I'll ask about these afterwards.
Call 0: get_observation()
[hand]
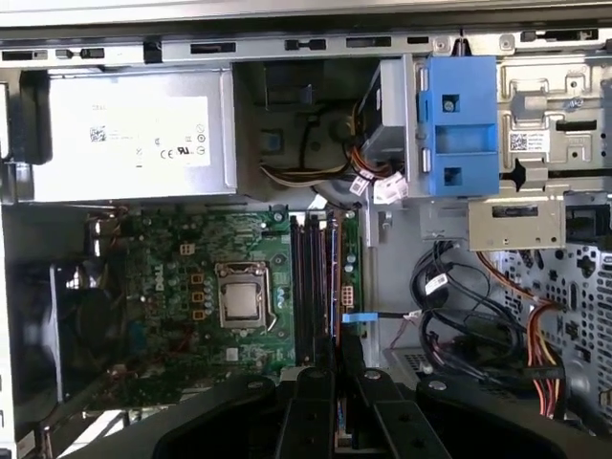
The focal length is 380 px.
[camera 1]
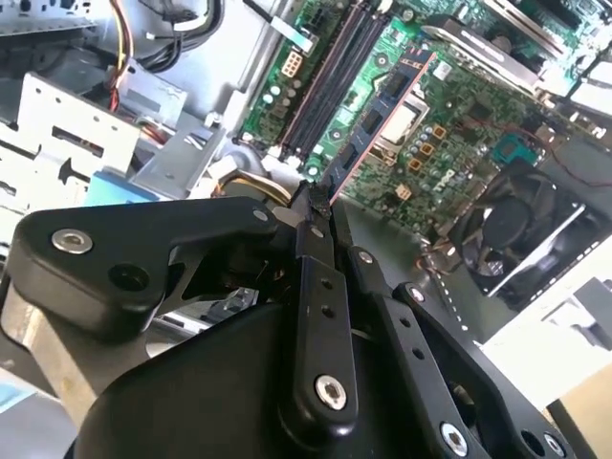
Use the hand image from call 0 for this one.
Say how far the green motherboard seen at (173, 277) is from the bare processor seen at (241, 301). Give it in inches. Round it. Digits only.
3
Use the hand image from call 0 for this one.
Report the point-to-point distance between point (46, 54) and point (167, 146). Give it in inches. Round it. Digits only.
3
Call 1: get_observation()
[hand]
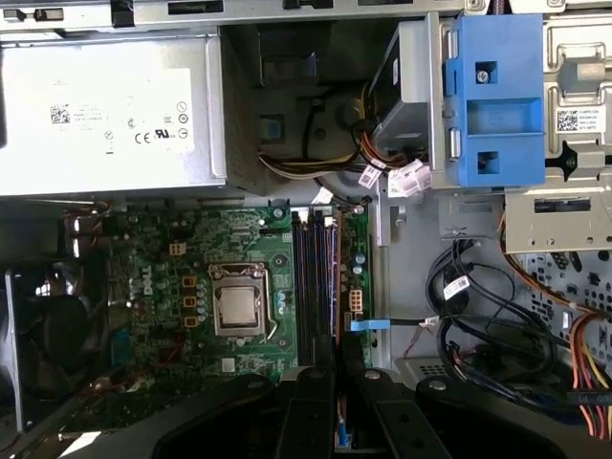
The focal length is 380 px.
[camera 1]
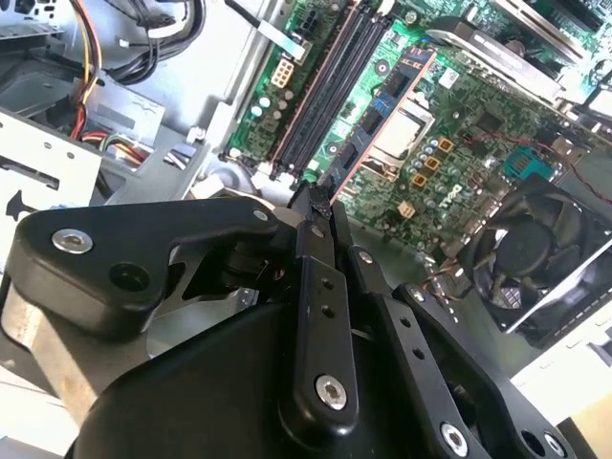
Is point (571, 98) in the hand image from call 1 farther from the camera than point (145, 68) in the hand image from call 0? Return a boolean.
false
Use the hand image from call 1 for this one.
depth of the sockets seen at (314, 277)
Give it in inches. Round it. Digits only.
13
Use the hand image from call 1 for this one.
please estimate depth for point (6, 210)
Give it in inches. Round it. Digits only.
9
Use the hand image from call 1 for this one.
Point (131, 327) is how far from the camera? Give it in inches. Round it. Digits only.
14
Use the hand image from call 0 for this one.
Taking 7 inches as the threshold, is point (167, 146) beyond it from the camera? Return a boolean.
true
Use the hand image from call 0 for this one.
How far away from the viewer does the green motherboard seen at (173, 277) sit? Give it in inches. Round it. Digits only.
15
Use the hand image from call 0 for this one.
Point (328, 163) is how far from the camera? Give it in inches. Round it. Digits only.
15
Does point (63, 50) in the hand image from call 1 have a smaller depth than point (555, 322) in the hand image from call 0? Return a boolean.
true
